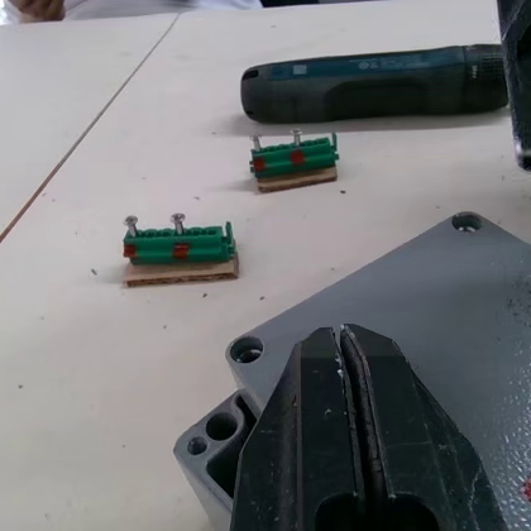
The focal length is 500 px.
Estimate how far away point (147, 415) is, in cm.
17.3
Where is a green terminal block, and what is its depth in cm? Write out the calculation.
Position in the image: (181, 245)
Endpoints: (124, 241), (232, 236)
Size in pixels = √((232 - 124)² + (241 - 236)²) = 108 px
Actual size ≈ 4.7 cm
Depth = focal length · actual size / size in pixels = 500 · 4.7 / 108 = 21.8 cm
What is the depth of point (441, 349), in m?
0.107
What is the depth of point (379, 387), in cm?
7.3
